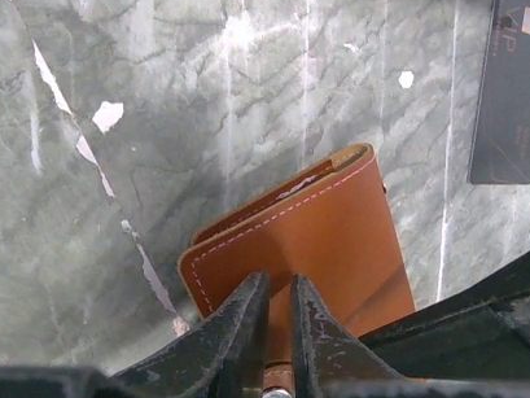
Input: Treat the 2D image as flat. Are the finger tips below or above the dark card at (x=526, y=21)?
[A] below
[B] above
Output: [A]
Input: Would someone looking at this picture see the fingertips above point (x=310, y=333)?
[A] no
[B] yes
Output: [B]
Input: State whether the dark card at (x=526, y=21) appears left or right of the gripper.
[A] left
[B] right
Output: [B]
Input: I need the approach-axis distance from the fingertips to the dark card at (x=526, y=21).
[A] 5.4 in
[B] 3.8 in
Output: [A]
